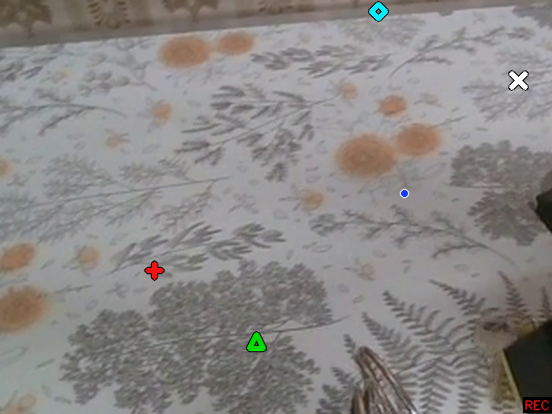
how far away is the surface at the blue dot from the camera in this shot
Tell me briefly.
The camera is 45.1 centimetres from the surface at the blue dot.
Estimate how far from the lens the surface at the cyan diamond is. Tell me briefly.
Roughly 58.7 centimetres.
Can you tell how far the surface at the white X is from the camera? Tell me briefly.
50.8 centimetres or so.
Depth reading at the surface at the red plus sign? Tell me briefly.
About 43.3 centimetres.
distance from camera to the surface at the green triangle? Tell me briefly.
39.4 centimetres, roughly.
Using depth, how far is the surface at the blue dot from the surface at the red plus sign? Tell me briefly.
The distance is about 17.0 centimetres.
